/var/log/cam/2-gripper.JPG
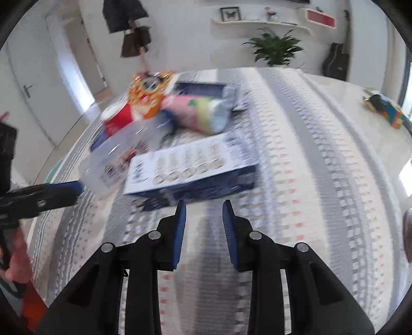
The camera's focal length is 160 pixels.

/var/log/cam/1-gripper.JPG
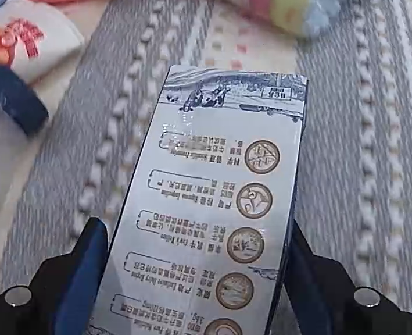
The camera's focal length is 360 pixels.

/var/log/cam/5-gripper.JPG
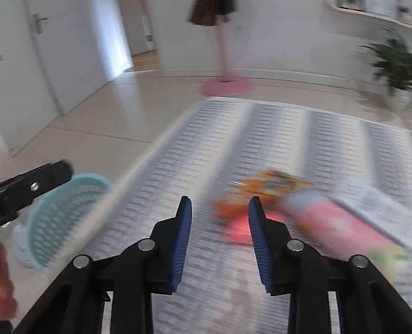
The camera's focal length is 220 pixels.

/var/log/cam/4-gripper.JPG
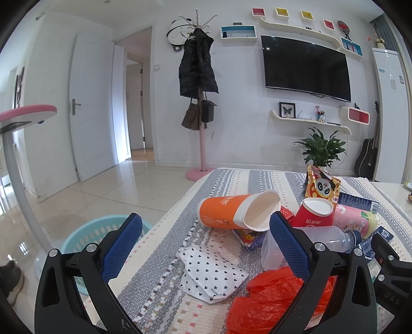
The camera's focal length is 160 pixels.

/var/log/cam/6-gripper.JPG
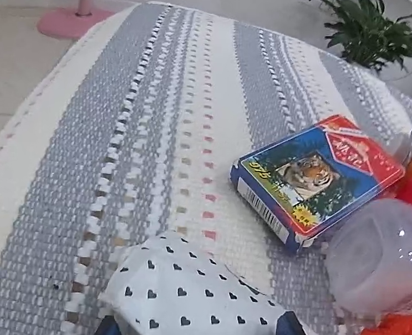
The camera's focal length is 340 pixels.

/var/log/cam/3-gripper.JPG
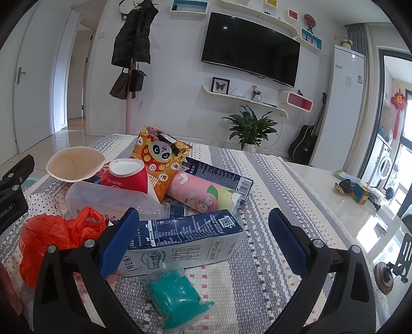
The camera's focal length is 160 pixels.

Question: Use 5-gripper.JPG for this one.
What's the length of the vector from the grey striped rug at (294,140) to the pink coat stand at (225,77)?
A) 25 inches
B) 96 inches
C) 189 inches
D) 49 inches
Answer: D

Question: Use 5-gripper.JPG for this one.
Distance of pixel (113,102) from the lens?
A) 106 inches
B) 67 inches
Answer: B

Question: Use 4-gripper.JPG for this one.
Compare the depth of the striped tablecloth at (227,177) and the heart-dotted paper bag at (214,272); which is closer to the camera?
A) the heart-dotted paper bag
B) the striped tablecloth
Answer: A

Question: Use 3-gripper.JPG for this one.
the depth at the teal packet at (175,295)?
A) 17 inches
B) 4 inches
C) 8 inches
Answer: B

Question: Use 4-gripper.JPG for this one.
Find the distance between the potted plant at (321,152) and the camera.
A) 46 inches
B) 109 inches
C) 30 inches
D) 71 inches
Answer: A

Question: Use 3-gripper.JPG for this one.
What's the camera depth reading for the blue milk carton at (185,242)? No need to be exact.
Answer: 5 inches.

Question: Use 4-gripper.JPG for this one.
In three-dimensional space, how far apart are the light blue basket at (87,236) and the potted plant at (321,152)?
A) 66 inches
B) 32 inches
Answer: A

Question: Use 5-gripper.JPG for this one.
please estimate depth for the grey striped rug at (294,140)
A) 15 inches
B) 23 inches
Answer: A

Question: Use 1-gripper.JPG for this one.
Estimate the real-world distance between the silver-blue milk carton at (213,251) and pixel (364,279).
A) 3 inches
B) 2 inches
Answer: A

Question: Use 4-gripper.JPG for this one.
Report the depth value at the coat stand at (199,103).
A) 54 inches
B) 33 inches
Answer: A

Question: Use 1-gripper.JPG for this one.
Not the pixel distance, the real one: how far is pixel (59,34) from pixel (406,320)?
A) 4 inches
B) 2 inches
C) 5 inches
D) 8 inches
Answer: D

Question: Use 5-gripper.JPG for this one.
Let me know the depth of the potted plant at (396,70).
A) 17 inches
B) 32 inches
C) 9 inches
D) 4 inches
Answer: B

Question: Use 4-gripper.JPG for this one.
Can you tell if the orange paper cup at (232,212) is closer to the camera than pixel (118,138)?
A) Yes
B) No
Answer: A

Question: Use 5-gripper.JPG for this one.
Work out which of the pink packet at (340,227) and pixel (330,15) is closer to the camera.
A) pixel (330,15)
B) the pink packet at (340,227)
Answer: B

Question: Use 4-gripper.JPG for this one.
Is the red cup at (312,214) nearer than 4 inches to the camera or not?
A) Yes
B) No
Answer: B

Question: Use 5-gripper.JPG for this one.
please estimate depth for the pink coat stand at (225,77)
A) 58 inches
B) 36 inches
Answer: A

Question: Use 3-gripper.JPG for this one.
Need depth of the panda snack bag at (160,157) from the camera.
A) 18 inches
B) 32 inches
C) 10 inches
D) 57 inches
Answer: C

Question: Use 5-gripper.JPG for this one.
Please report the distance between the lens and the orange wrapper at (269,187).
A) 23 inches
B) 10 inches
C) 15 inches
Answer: B

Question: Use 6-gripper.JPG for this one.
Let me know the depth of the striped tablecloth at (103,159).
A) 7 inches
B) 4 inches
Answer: A

